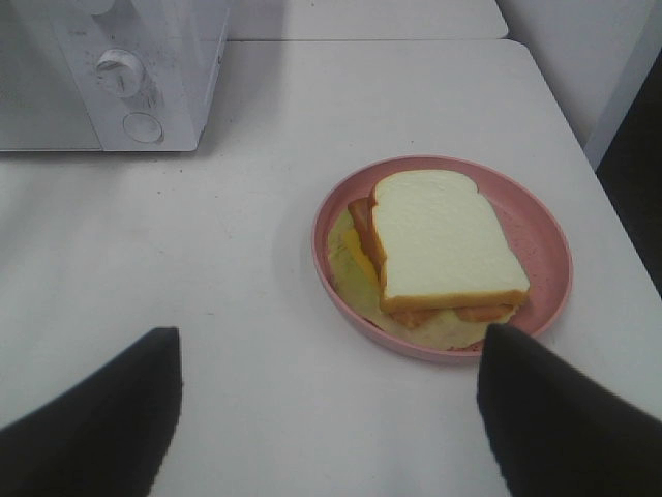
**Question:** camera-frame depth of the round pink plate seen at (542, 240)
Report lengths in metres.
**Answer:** 0.447m from the camera.

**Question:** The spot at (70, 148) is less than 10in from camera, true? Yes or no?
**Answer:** no

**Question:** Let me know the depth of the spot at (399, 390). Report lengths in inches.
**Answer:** I'd say 14.6in.

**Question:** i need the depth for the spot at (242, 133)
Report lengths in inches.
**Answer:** I'd say 22.2in.

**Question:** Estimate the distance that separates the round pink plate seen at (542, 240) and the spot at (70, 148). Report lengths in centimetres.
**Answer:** Estimated: 45.3cm.

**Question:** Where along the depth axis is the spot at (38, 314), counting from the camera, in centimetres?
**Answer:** Depth: 41.3cm.

